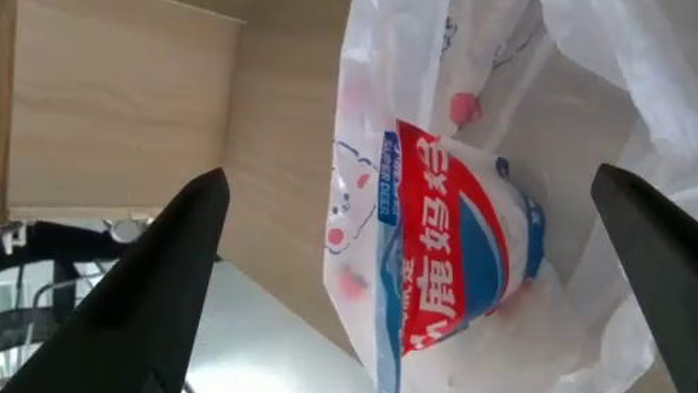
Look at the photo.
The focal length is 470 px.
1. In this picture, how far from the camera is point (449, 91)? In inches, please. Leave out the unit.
12.2
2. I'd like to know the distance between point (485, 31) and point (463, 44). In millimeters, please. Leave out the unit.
22
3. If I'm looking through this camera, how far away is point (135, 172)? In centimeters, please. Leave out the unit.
61.8
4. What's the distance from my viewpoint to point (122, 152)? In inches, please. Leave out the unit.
23.6
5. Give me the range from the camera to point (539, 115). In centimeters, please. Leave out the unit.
29.8
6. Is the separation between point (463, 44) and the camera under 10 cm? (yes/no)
no
